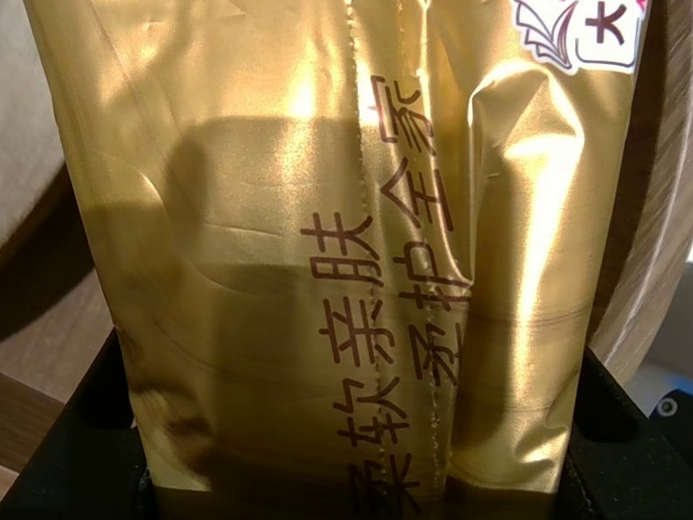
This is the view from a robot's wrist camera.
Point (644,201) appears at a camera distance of 20.0cm.
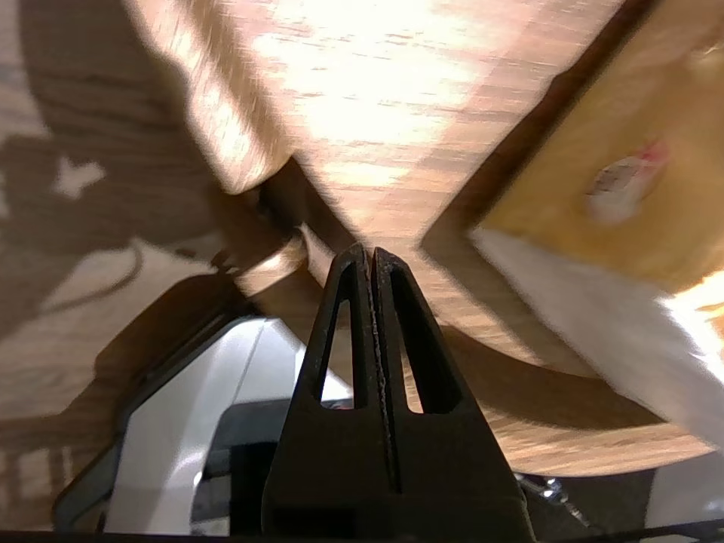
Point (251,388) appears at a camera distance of 51.2cm.
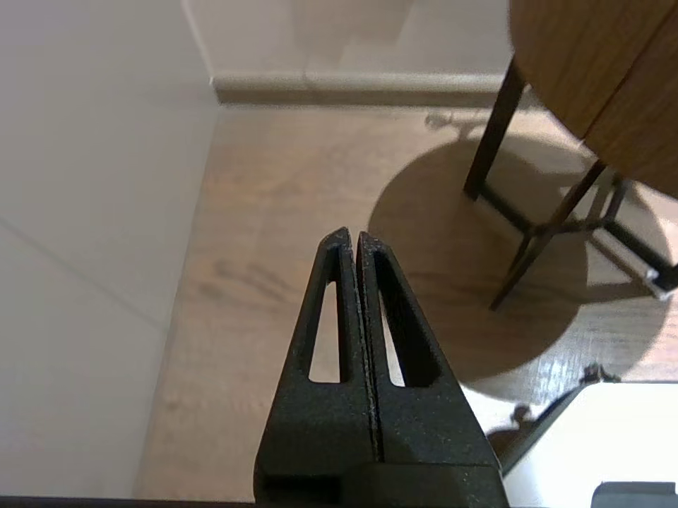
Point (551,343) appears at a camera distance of 78.0cm.
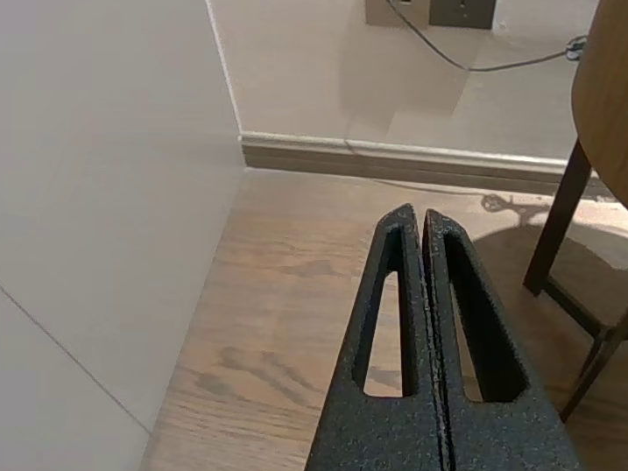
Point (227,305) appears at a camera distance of 97.5cm.
